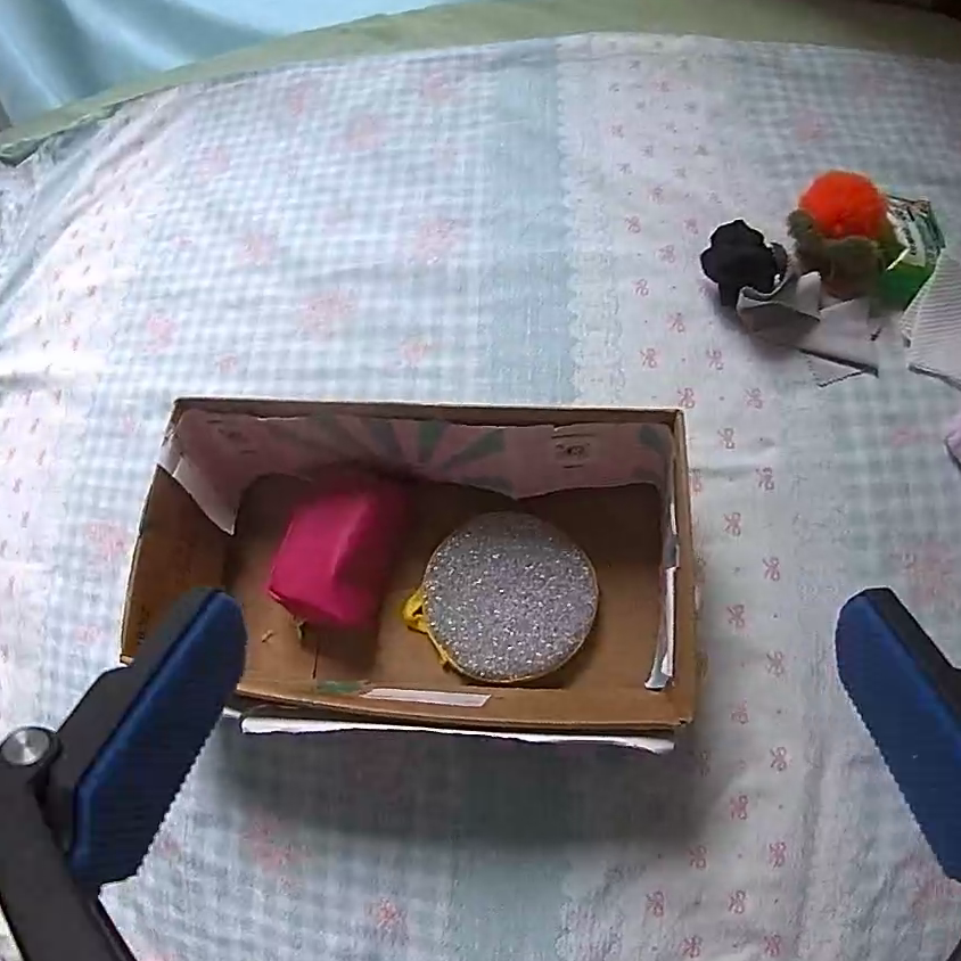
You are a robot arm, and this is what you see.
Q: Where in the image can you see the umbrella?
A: not in this picture
Q: Give a pixel on a pink pouch, and its distance along the optical axis in m.
A: (x=343, y=549), 0.408 m
Q: I want to know how far the round glittery silver purse is from the camera. Report lengths in m.
A: 0.410
Q: is there a green packet here
Answer yes or no.
A: yes
